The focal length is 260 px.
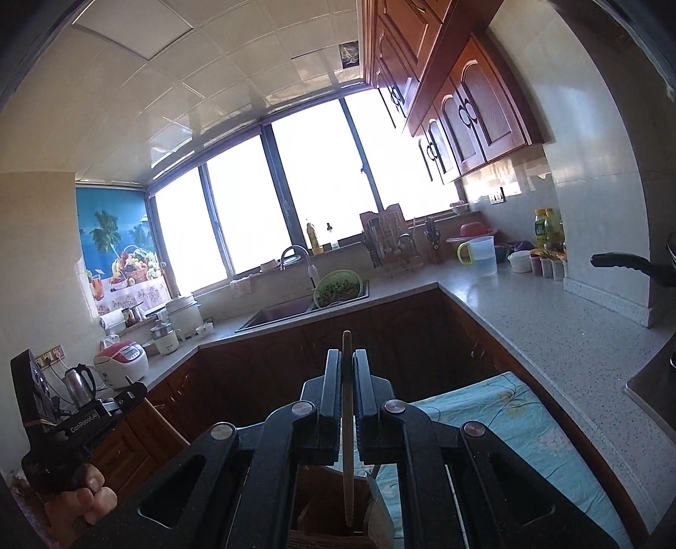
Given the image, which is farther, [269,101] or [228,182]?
[228,182]

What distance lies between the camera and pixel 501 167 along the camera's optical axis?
1100 millimetres

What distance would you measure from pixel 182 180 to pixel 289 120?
112.0 centimetres

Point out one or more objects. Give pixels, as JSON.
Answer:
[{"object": "paler stick", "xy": [347, 422]}]

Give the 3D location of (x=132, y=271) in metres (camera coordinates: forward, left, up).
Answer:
(1.634, 1.749, 0.147)

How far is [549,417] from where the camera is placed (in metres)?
0.31

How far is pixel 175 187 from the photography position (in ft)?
6.31

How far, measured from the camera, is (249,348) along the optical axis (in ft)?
4.45

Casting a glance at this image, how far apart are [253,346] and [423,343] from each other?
908mm

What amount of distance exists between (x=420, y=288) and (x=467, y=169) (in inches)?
24.19

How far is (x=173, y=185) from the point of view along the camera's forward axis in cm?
191.9

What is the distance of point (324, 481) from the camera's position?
0.23 meters

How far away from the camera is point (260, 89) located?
1.32m

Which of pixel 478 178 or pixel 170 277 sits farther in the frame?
pixel 170 277

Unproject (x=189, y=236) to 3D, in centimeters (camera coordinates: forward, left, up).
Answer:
(201.5, 138.0, 47.4)

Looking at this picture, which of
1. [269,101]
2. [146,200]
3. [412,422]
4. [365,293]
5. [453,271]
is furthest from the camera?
[146,200]

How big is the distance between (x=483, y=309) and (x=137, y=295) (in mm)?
2311

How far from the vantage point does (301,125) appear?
1748 millimetres
